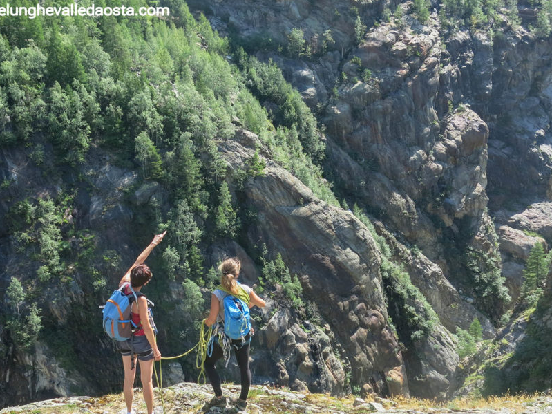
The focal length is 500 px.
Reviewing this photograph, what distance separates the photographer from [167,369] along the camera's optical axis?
1154 inches

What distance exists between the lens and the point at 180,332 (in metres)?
29.9

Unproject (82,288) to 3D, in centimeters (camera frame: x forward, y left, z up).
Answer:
(2981, 1149, -484)

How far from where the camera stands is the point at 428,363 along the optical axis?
43.3 meters

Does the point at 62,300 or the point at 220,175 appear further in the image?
the point at 220,175

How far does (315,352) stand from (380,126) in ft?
126

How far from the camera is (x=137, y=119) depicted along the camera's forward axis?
36473 mm

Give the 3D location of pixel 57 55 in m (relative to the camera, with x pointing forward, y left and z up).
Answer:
(36.41, 15.87, 11.00)

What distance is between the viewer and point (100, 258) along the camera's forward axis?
3087 centimetres

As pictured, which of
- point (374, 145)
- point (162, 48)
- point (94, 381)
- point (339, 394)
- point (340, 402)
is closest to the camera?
point (340, 402)

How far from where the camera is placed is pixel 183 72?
4466cm

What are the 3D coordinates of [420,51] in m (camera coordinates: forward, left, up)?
(67.31, -19.66, 21.15)

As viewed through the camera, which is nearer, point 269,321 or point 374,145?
point 269,321

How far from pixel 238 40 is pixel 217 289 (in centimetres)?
6097

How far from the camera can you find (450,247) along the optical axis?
2607 inches

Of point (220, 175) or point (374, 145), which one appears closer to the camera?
point (220, 175)

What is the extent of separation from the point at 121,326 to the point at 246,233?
27462mm

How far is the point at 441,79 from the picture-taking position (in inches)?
2752

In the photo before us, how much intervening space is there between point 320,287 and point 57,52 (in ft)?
84.4

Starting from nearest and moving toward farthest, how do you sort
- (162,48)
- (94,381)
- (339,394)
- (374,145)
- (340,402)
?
(340,402)
(94,381)
(339,394)
(162,48)
(374,145)

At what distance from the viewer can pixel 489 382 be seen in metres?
25.1

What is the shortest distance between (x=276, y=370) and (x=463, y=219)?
4585 centimetres

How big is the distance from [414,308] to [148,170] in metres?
27.2
